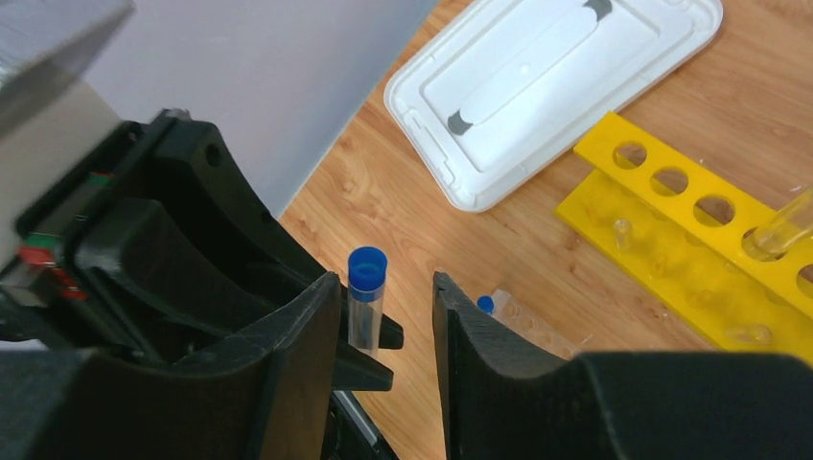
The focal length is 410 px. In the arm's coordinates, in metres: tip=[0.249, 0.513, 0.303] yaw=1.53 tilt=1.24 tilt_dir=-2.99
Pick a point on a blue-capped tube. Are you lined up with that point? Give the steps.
Blue-capped tube: pixel (368, 259)
Spot straight below the gripper: (386, 281)
Error right in the picture: about 0.004 m
Error up in the picture: about 0.004 m
Picture right, in the arm's axes = (cos(yaw), sin(yaw)) = (cos(1.53), sin(1.53)) = (0.041, 0.999)
Picture up, in the arm's axes = (-sin(yaw), cos(yaw)) = (-0.999, 0.041)
Move = error right * picture right + error up * picture up = 0.004 * (0.041, 0.999) + 0.004 * (-0.999, 0.041) = (-0.004, 0.004) m
Target = tip + move = (0.249, 0.513) + (-0.004, 0.004) = (0.245, 0.517) m
Distance to move = sqrt((-0.004)^2 + 0.004^2) = 0.006 m
Lined up (within 0.02 m)? 0.006 < 0.02, so yes
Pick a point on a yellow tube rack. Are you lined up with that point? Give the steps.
Yellow tube rack: pixel (695, 232)
Spot straight below the gripper: (386, 281)
Error right in the picture: about 0.120 m
Error up in the picture: about 0.052 m
Picture right, in the arm's axes = (cos(yaw), sin(yaw)) = (cos(1.53), sin(1.53)) = (0.041, 0.999)
Picture up, in the arm's axes = (-sin(yaw), cos(yaw)) = (-0.999, 0.041)
Move = error right * picture right + error up * picture up = 0.120 * (0.041, 0.999) + 0.052 * (-0.999, 0.041) = (-0.047, 0.122) m
Target = tip + move = (0.249, 0.513) + (-0.047, 0.122) = (0.202, 0.635) m
Distance to move = sqrt((-0.047)^2 + 0.122^2) = 0.131 m
Lined up (within 0.02 m)? 0.131 >= 0.02, so no
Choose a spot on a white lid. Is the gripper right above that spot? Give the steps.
White lid: pixel (534, 64)
Spot straight below the gripper: (386, 281)
Error right in the picture: about 0.024 m
Error up in the picture: about 0.276 m
Picture right, in the arm's axes = (cos(yaw), sin(yaw)) = (cos(1.53), sin(1.53)) = (0.041, 0.999)
Picture up, in the arm's axes = (-sin(yaw), cos(yaw)) = (-0.999, 0.041)
Move = error right * picture right + error up * picture up = 0.024 * (0.041, 0.999) + 0.276 * (-0.999, 0.041) = (-0.275, 0.035) m
Target = tip + move = (0.249, 0.513) + (-0.275, 0.035) = (-0.026, 0.548) m
Distance to move = sqrt((-0.275)^2 + 0.035^2) = 0.277 m
Lined up (within 0.02 m)? 0.277 >= 0.02, so no
